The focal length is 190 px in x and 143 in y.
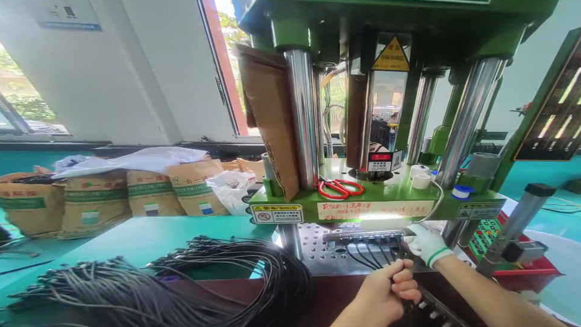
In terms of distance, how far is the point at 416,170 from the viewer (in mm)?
336

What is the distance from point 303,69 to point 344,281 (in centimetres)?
49.8

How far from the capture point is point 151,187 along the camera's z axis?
74.22 inches

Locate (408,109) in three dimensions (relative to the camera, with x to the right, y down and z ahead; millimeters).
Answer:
(215, -137, 311)

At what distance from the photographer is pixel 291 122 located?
0.996ft

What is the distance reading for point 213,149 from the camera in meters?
2.22

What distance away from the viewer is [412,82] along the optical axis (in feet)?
0.95

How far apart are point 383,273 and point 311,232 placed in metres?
0.29

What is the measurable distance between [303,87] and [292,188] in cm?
20.3

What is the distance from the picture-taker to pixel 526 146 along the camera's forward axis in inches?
8.30

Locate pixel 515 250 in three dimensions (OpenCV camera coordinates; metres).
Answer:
(0.369, 0.195, 0.211)

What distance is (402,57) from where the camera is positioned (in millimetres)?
245

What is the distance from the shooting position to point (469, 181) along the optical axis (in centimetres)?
25.4

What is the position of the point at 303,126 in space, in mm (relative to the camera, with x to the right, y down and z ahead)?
(21, -74, 298)

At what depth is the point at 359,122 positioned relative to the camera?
0.39m
